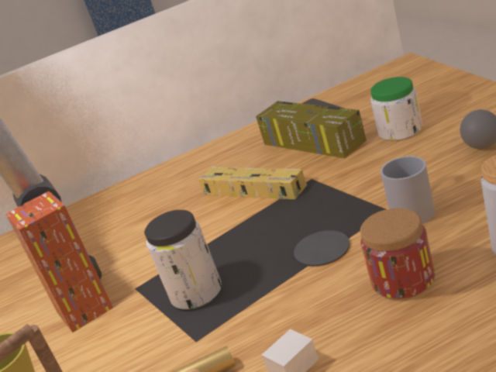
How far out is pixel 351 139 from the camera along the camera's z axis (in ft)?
4.463

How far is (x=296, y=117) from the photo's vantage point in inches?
55.64

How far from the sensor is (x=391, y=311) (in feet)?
3.155

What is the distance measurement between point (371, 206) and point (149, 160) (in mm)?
603

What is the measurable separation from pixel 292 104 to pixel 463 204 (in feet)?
1.525

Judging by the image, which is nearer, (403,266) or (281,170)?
(403,266)

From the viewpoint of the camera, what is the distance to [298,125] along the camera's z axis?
1399 millimetres

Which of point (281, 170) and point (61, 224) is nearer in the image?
point (61, 224)

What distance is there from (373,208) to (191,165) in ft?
1.548

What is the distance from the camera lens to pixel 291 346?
2.976 ft

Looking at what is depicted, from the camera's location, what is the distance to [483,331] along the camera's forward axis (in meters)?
0.884

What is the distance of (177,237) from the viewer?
1031 mm

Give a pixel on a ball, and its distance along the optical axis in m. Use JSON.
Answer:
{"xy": [479, 129], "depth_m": 1.207}

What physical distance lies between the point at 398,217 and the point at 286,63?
766 millimetres

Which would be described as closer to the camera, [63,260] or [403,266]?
[403,266]

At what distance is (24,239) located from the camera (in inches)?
41.13

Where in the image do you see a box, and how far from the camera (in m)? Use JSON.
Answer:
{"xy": [312, 128], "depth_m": 1.374}

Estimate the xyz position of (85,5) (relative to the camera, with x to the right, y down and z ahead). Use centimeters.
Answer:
(-85.4, -94.8, 388.1)

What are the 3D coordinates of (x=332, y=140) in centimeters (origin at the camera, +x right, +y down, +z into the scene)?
(15.6, -8.3, 135.3)
